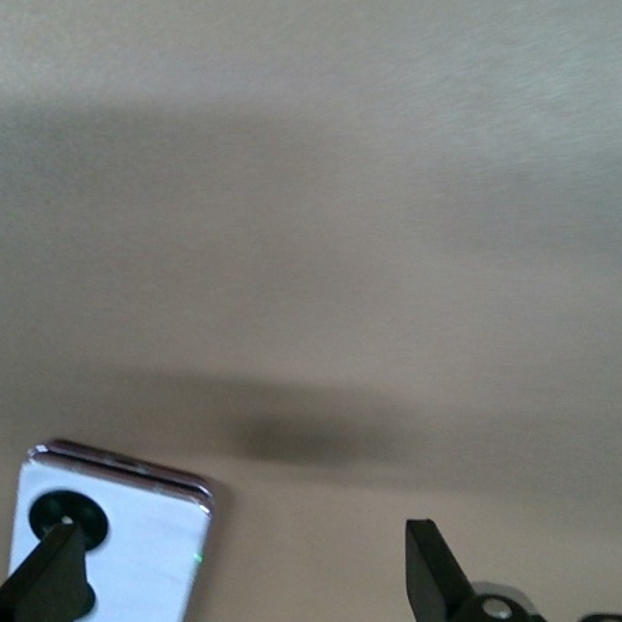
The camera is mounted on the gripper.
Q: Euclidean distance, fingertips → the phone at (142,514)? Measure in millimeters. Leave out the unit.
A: 59
